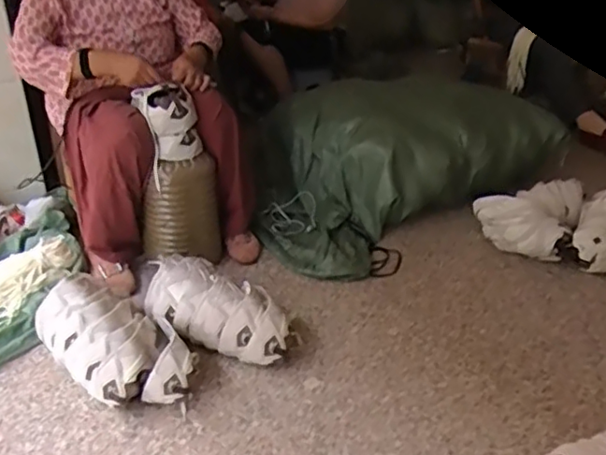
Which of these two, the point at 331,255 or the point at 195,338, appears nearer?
the point at 195,338

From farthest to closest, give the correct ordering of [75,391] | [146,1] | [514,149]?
1. [514,149]
2. [146,1]
3. [75,391]

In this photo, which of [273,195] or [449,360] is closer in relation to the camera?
[449,360]

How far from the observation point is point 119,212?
1.431 metres

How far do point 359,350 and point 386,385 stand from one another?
0.368 feet

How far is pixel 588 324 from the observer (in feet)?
4.587

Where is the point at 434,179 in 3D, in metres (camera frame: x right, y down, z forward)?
(0.373, -0.137, 1.717)

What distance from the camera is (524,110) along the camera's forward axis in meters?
1.864

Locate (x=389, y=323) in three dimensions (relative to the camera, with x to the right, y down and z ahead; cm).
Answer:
(20.0, 22.2, 139.8)

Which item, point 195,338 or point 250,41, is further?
point 250,41

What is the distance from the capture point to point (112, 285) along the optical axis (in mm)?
1442

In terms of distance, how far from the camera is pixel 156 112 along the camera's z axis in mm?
1344

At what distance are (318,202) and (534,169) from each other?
0.699m

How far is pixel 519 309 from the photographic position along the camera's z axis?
1445 mm

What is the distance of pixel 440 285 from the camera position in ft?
5.065

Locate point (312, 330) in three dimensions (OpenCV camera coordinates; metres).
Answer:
(0.022, 0.234, 1.370)

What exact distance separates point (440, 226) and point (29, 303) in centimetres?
111.5

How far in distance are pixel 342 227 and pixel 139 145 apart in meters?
0.614

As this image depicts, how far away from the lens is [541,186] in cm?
175.0

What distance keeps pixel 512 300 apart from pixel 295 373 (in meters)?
0.586

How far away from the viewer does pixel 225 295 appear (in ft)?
4.230

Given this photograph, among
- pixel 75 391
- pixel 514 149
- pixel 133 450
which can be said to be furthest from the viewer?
pixel 514 149

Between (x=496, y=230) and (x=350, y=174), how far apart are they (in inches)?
17.09
